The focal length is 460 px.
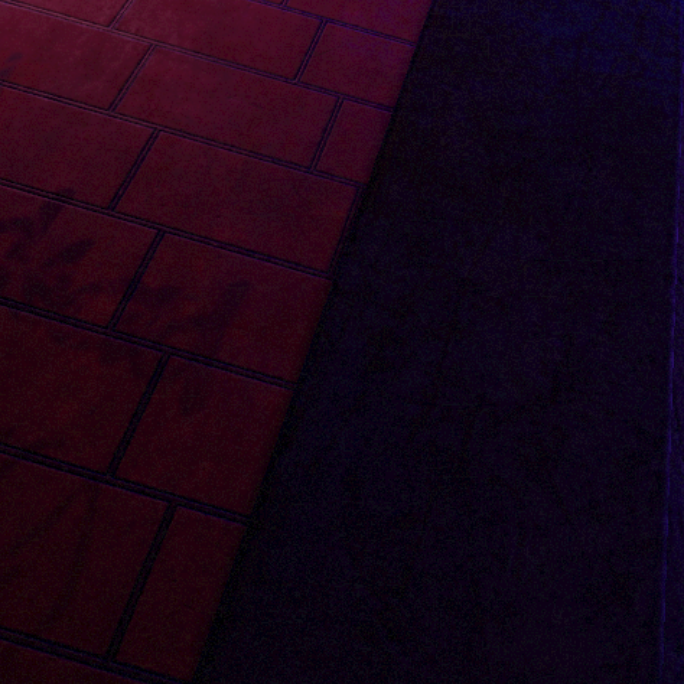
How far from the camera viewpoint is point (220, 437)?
5.84 feet

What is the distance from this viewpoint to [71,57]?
237 centimetres

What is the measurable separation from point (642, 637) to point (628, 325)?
38.4 inches

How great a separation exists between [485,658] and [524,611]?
166mm

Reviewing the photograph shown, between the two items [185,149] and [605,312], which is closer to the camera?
[605,312]

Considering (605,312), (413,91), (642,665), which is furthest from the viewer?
(413,91)

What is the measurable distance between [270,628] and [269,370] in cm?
87

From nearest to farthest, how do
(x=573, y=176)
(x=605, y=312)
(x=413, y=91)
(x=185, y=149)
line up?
(x=605, y=312) < (x=573, y=176) < (x=413, y=91) < (x=185, y=149)

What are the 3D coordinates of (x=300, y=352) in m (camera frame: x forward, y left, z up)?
(1.89, 0.16, -0.04)

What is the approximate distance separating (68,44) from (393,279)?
215cm

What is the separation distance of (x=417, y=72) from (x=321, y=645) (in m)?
2.15

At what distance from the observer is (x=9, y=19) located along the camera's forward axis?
244 cm

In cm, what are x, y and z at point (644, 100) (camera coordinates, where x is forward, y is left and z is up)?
(195, -138, 110)

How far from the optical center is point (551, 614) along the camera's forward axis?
1309 mm

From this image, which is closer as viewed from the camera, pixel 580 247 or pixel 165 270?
pixel 580 247

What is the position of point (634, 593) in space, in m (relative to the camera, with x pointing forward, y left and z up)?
(1.32, -0.87, -0.74)

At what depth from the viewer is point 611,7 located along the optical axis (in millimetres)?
2138

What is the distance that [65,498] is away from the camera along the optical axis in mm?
1715

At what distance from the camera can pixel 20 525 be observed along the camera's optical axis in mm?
1689

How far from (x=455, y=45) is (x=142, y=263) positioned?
66.9 inches

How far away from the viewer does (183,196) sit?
212 centimetres

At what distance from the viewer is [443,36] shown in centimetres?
205

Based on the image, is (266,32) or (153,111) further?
(266,32)
